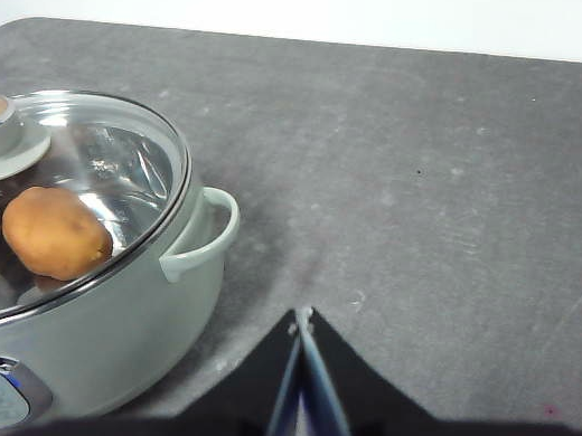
Depth of the point at (176, 36) from the viewer? Answer in a sentence. I'd say 0.849 m.
If I'm looking through this camera, how far away is the point at (324, 294)? Tell me briefly. Depth: 0.433 m.
Please report the distance between the lens and the point at (124, 106). Tell me briefly. Around 0.415 m.
